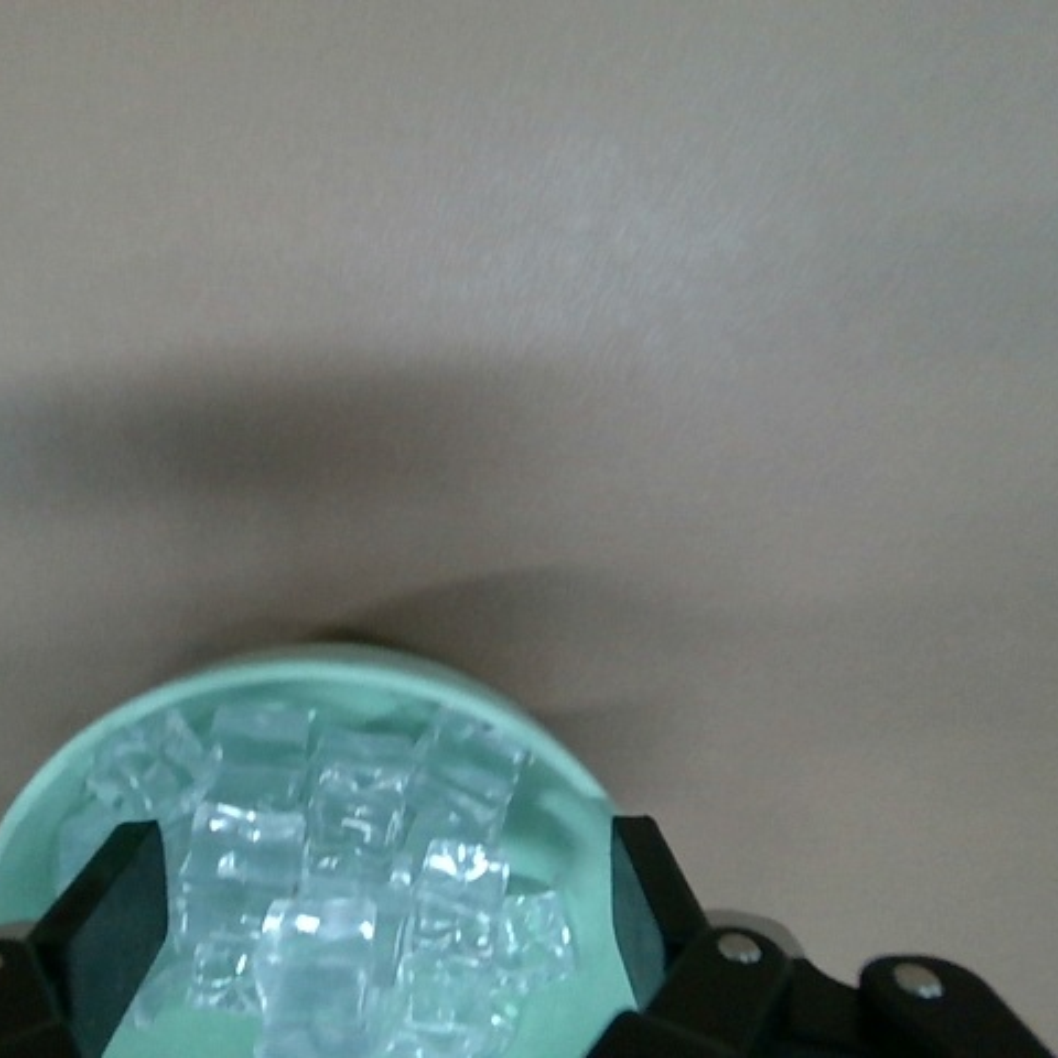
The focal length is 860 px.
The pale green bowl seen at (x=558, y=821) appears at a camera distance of 19 cm.
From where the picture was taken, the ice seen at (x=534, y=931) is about 19 cm away.
